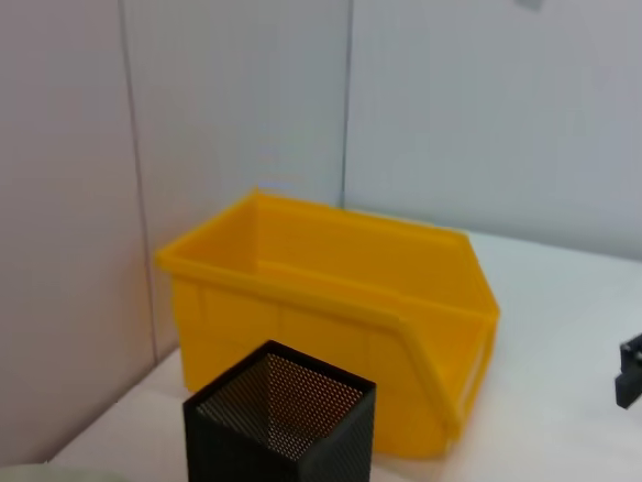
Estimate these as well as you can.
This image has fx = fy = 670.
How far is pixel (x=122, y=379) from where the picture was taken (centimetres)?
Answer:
Looks like 51.0 cm.
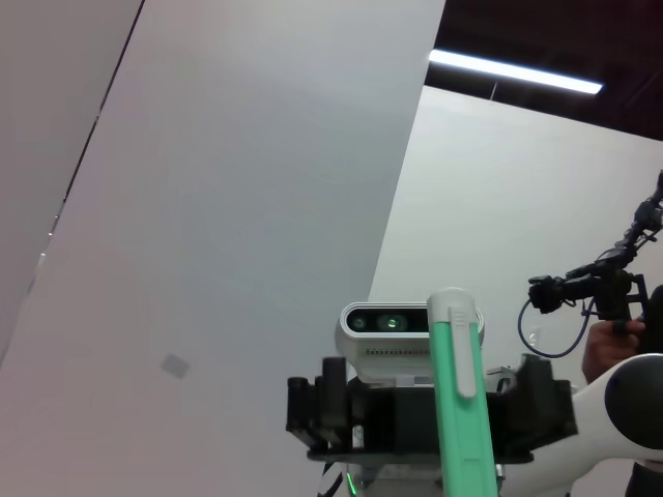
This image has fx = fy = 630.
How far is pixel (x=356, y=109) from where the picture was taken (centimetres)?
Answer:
Looks like 85.5 cm.
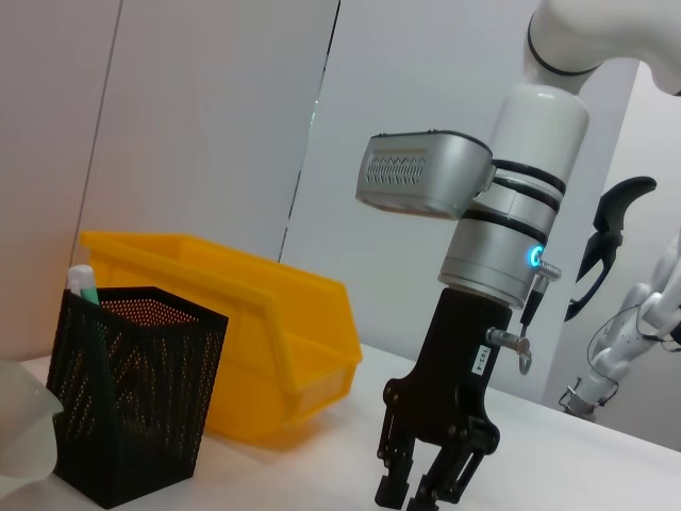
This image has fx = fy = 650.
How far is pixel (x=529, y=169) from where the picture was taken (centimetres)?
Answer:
Looks like 38.9 cm.
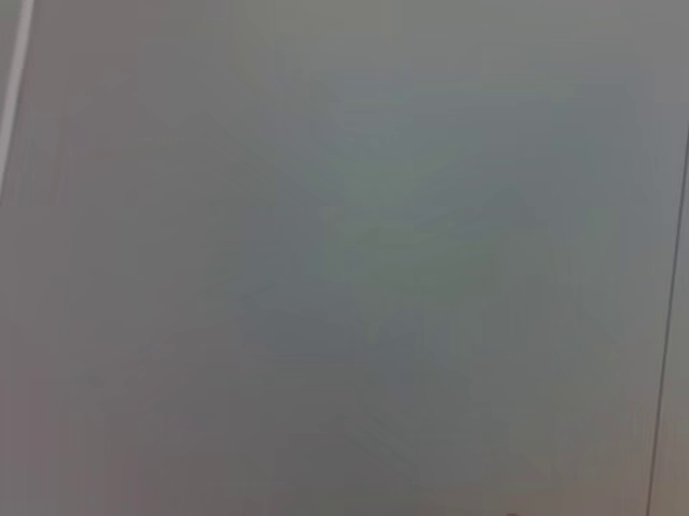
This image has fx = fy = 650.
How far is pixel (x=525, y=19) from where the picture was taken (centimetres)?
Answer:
Looks like 37.3 cm.
